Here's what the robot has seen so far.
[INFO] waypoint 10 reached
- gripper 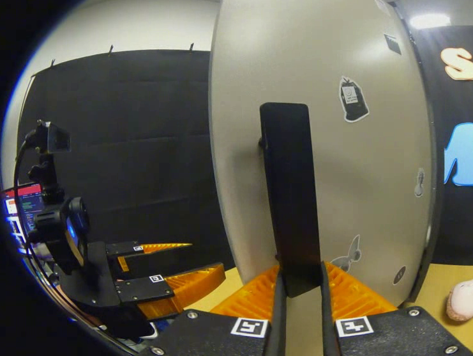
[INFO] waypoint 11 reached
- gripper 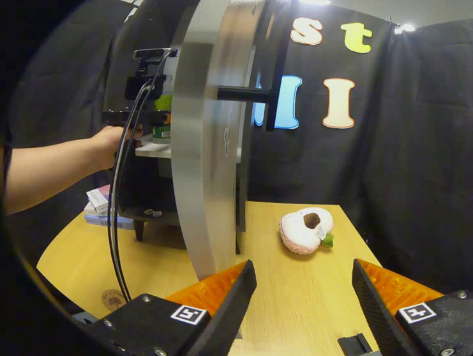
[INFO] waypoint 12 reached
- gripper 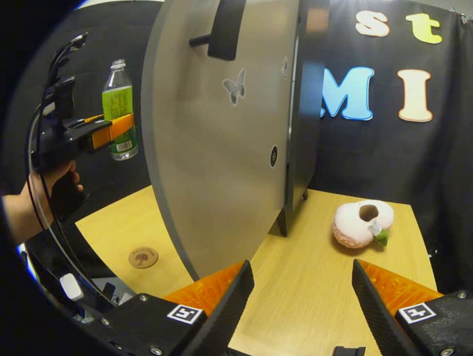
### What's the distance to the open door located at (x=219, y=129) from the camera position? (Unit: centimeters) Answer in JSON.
{"estimate_cm": 20.2}

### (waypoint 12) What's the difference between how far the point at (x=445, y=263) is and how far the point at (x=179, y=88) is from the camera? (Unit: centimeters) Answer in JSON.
{"estimate_cm": 28.4}

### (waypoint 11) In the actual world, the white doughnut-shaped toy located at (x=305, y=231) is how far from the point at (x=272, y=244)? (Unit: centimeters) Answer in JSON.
{"estimate_cm": 12.3}

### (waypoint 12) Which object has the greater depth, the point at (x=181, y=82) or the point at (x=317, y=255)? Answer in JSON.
{"estimate": "point at (x=317, y=255)"}

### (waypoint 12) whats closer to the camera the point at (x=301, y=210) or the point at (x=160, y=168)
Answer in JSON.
{"estimate": "point at (x=160, y=168)"}

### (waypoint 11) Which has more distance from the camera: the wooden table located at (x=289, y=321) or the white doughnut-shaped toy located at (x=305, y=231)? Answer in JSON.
{"estimate": "white doughnut-shaped toy"}

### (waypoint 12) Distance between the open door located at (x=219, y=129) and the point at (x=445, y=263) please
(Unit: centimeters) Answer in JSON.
{"estimate_cm": 96.8}

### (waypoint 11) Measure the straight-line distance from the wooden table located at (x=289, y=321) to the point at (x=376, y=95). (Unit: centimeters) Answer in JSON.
{"estimate_cm": 109.5}

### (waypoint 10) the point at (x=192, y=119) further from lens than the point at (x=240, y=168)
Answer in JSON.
{"estimate": true}

